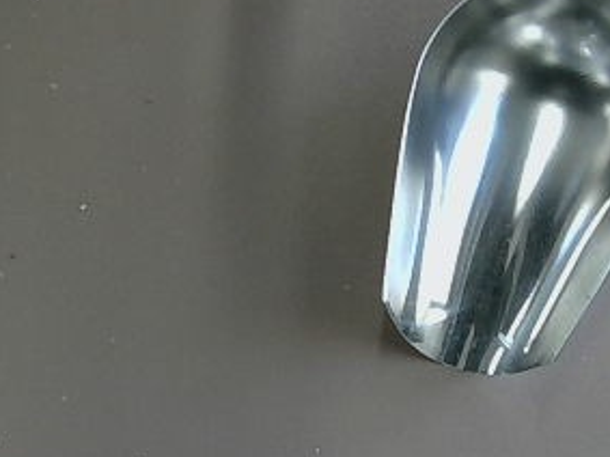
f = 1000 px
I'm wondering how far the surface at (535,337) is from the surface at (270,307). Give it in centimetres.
The distance is about 10.2 centimetres.
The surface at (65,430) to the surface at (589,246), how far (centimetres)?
Best guess: 21.0 centimetres.
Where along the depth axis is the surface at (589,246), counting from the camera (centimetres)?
It's about 36.6 centimetres away.
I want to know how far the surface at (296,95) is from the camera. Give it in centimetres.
40.7 centimetres.
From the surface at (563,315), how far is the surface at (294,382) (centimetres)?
Approximately 10.5 centimetres.
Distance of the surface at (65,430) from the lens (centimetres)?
It's roughly 38.4 centimetres from the lens.
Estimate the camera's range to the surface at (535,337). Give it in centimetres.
36.4 centimetres, roughly.
